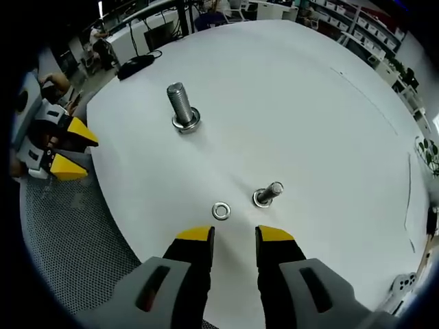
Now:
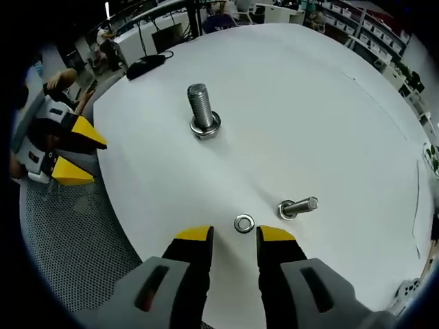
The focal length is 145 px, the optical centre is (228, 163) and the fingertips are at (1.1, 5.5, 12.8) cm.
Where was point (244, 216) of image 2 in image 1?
[221, 203]
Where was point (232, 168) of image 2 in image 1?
[211, 160]
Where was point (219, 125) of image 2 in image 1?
[198, 119]
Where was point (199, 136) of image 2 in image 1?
[180, 130]
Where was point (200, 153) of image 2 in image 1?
[182, 147]
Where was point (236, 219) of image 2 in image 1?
[214, 206]
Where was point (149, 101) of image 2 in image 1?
[138, 100]
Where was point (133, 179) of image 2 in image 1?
[123, 174]
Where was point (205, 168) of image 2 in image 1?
[186, 161]
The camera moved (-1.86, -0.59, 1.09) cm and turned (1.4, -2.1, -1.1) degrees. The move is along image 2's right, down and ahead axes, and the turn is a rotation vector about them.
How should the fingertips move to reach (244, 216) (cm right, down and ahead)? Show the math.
Match in image 1: (221, 203)
Lens distortion: small
Corrected for the turn = (221, 203) rotated by (-1.4, 2.1, 1.1) degrees = (225, 207)
Shift in x = 225 - 244 = -19 px
Pixels from centre = 225 - 228 = -3 px
Depth = (focal length * move right - pixels from centre * move ahead) / shift = (145 * (-1.86) - (-3) * 1.09) / (-19) = (-269.7 - (-3.27)) / (-19) = -266.43 / (-19) = 14.0 cm
Right of the camera: about 1.7 cm
Down from the camera: about 5.4 cm
From the fingertips = (right, down, depth) - fingertips = (1.7, 5.4, 14.0) - (1.1, 5.5, 12.8) = (0.6, -0.1, 1.2) cm
Between the fingers? maybe
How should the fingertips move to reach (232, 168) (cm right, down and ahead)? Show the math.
Match in image 1: (211, 160)
Lens distortion: small
Corrected for the turn = (211, 160) rotated by (-1.4, 2.1, 1.1) degrees = (216, 163)
Shift in x = 216 - 232 = -16 px
Pixels from centre = 216 - 228 = -12 px
Depth = (focal length * move right - pixels from centre * move ahead) / shift = (145 * (-1.86) - (-12) * 1.09) / (-16) = (-269.7 - (-13.08)) / (-16) = -256.62 / (-16) = 16.0 cm
Right of the camera = (x - centre x) * depth / focal length = (232 - 228) * 16.0 / 145 = 0.4 cm
Down from the camera = (y - centre y) * depth / focal length = (168 - 163) * 16.0 / 145 = 0.6 cm
From the fingertips = (right, down, depth) - fingertips = (0.4, 0.6, 16.0) - (1.1, 5.5, 12.8) = (-0.7, -4.9, 3.2) cm
Between the fingers? no
